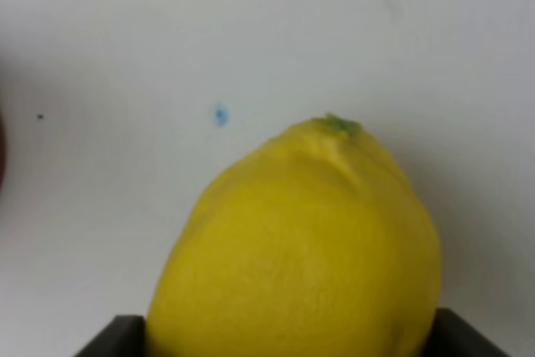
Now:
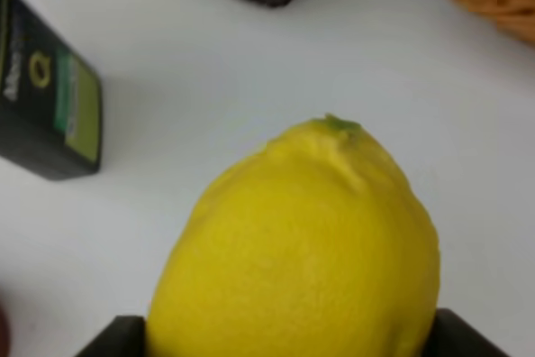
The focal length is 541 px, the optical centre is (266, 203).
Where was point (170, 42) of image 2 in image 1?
out of view
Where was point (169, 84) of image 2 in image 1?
out of view
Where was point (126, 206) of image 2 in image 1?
out of view
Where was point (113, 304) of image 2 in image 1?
[202, 94]
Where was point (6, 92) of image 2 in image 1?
out of view
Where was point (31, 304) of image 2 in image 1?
[57, 87]
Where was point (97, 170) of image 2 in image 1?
out of view
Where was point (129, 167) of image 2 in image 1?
out of view
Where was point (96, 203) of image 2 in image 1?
out of view
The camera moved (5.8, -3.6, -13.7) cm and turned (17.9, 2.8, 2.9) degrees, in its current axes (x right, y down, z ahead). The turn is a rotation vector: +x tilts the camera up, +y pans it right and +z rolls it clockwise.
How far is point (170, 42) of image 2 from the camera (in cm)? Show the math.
Same point in image 1: out of view, so can't triangulate
Depth ≈ 34.6 cm
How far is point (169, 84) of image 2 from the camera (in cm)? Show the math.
Same point in image 1: out of view, so can't triangulate
Depth ≈ 33.9 cm
